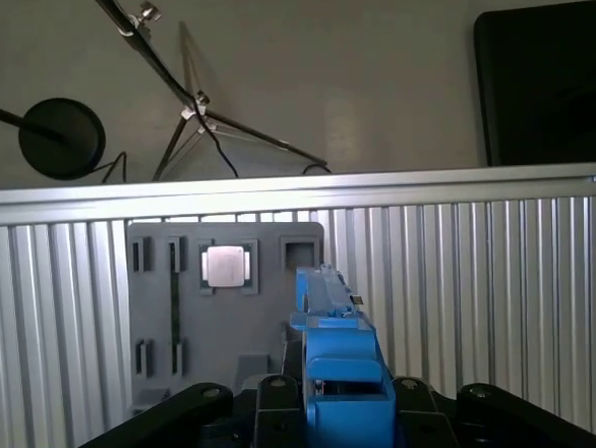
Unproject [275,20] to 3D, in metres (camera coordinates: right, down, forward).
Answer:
(-0.070, -0.624, 1.250)

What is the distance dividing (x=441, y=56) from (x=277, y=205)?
1.096 metres

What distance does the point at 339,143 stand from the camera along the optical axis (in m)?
1.262

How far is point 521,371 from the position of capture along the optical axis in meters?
0.463

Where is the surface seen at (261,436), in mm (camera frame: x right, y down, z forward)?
(-8, 46, 85)

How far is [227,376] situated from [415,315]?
0.720 feet

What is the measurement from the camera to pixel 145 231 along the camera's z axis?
422mm

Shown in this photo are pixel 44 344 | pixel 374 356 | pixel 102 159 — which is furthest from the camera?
pixel 102 159

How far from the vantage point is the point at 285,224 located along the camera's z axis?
433mm

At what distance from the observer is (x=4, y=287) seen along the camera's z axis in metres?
0.423

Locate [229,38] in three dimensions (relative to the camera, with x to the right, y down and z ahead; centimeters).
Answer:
(-21.0, -56.7, 124.1)

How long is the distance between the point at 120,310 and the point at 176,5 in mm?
1115

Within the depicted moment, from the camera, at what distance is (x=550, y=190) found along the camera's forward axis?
1.528 feet

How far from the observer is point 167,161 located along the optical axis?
1094mm

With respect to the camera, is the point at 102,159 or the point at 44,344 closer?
the point at 44,344

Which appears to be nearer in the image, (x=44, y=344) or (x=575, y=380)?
(x=44, y=344)

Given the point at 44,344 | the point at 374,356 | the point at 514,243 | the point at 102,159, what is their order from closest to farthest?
the point at 374,356
the point at 44,344
the point at 514,243
the point at 102,159

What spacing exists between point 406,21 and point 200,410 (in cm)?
141.1

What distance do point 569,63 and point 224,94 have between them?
106.0cm

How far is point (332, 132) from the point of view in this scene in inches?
49.61

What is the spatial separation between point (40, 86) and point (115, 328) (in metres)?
1.108

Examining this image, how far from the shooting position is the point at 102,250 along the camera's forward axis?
42.9 cm

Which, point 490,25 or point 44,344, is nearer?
point 44,344
